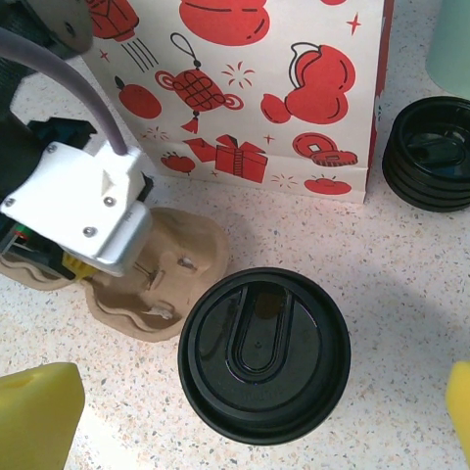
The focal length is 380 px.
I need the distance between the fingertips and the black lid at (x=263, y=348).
about 10 centimeters

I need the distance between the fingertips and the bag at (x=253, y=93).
about 21 centimeters

